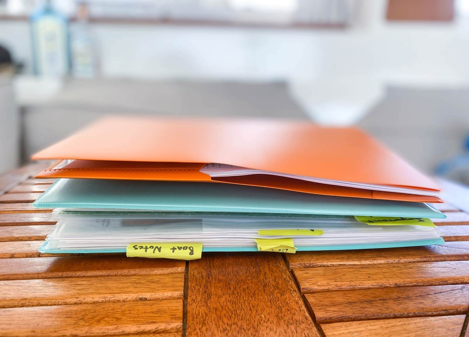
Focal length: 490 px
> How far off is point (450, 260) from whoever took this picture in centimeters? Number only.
37.5
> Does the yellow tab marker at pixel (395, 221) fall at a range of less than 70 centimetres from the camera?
Yes
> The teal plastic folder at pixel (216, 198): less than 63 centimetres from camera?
Yes
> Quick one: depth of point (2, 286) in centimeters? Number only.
33.3
